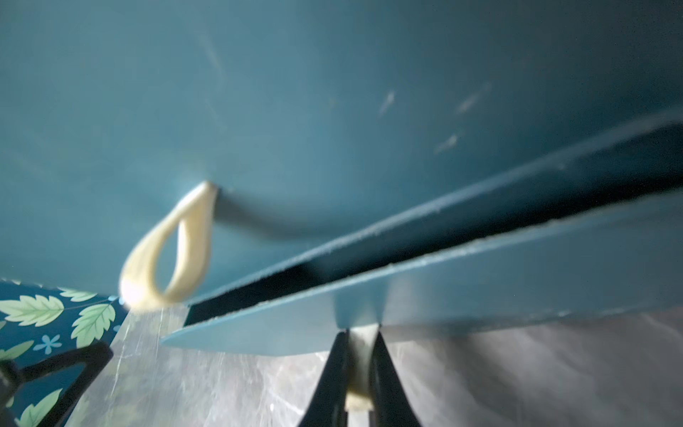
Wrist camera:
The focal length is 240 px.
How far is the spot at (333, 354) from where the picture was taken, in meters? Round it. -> 0.08
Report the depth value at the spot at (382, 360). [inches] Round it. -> 3
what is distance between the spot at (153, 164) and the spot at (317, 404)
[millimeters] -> 66
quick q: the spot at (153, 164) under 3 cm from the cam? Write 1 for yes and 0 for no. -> 0
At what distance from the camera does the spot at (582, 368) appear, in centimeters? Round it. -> 8
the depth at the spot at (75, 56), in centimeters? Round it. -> 3
